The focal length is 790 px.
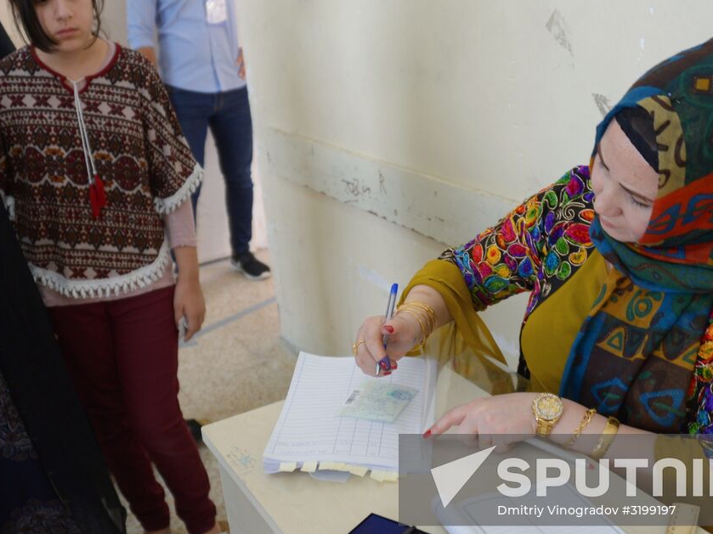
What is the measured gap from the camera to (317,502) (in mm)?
1071

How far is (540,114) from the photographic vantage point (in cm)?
159

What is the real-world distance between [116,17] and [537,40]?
242cm

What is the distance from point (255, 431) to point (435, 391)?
0.95 feet

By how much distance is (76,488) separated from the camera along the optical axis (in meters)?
1.76

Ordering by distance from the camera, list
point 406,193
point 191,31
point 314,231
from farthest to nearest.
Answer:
point 191,31 > point 314,231 > point 406,193

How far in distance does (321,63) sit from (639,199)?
4.59 feet

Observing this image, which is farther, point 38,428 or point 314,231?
point 314,231

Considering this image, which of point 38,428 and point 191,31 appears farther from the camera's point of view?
point 191,31

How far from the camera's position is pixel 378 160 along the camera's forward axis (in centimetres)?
215

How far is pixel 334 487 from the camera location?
1.10 metres

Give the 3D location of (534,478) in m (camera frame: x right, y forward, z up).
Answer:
(0.24, 1.07, -0.28)

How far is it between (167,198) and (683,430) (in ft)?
3.70

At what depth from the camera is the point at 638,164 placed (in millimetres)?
1019

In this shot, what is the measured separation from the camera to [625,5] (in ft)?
4.43

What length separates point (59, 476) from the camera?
68.5 inches

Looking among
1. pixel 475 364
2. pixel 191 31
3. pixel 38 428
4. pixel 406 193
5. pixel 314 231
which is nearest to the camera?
pixel 475 364

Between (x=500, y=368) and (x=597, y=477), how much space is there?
0.36m

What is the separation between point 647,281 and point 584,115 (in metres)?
0.51

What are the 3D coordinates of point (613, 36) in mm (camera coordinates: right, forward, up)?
(459, 1385, 412)

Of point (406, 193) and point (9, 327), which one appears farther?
point (406, 193)

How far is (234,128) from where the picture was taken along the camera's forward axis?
11.4 feet

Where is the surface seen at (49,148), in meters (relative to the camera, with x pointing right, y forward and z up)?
(-0.62, 1.59, 0.24)
